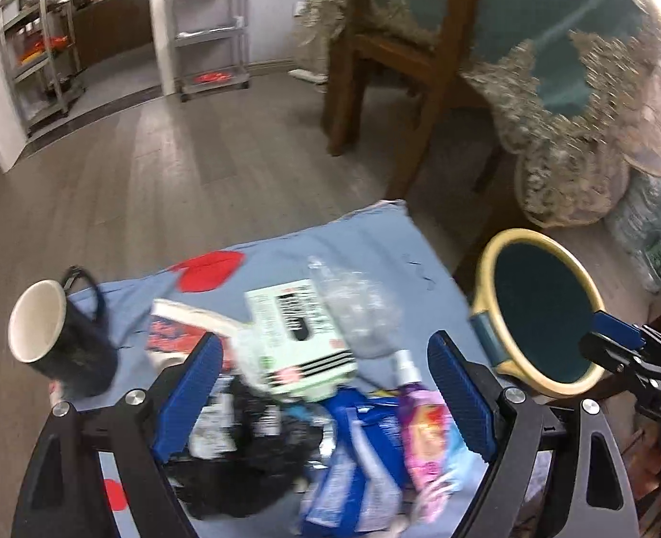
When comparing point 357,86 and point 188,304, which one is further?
point 357,86

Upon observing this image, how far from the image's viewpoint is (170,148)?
86.8cm

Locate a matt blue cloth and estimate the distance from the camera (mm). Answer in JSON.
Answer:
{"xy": [367, 239], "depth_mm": 378}

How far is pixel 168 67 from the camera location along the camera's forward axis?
3.421 ft

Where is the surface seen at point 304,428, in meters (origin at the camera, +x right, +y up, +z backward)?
(-0.019, -0.121, -0.199)

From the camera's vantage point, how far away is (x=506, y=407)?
0.064m

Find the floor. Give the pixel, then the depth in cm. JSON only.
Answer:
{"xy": [148, 177], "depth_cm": 77.5}

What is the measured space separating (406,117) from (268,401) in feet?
4.120

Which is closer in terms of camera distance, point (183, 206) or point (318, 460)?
point (318, 460)

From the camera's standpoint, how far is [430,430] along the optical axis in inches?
8.45

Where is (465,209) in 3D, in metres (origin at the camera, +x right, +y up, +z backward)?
(0.410, 0.177, -0.813)

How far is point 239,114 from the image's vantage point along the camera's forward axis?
1.026 metres

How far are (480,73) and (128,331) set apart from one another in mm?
647

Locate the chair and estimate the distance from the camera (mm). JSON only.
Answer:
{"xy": [391, 53], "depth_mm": 504}

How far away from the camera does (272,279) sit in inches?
13.14

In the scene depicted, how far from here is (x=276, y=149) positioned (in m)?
0.890

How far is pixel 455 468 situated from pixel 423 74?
621 millimetres

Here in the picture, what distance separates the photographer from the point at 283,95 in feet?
3.783

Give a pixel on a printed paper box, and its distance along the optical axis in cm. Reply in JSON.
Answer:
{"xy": [296, 325], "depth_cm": 26.9}

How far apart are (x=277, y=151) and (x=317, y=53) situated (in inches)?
13.83

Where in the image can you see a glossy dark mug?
(67,340)

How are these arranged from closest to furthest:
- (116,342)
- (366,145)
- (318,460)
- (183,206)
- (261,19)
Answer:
1. (318,460)
2. (116,342)
3. (183,206)
4. (366,145)
5. (261,19)
